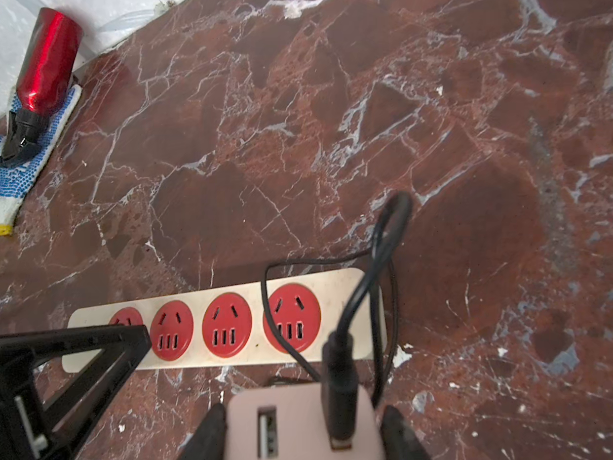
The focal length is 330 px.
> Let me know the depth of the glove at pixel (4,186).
Roughly 423 mm
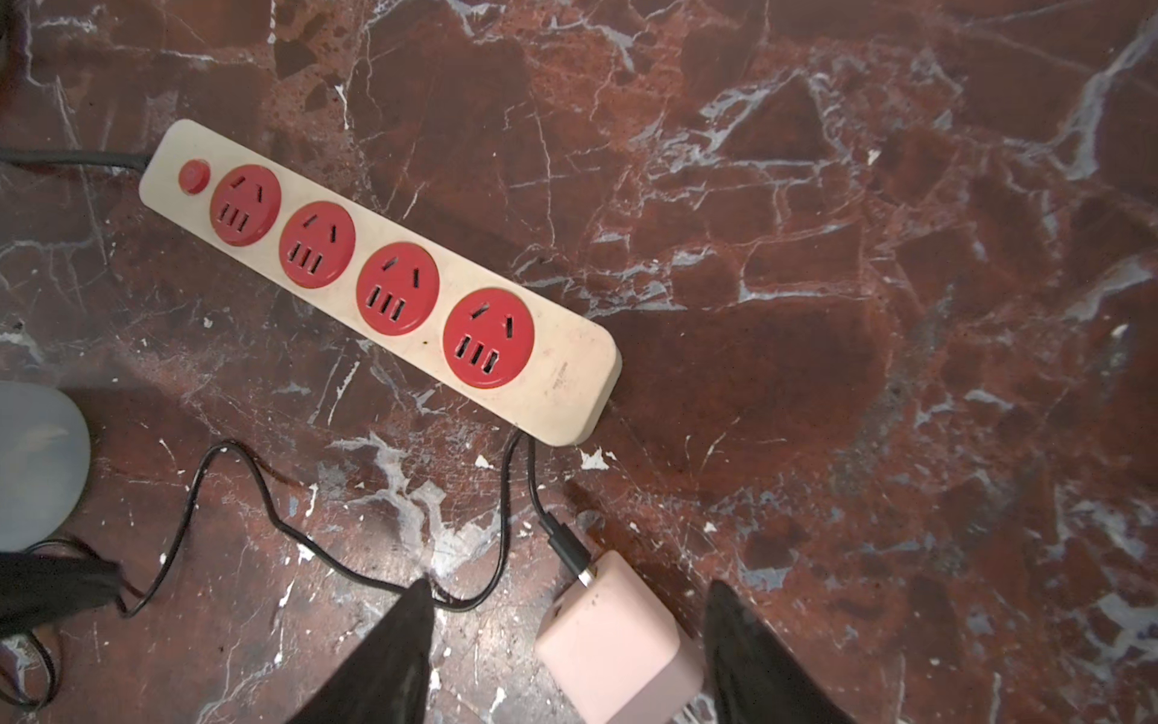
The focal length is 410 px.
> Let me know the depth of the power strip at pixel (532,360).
Roughly 155 mm
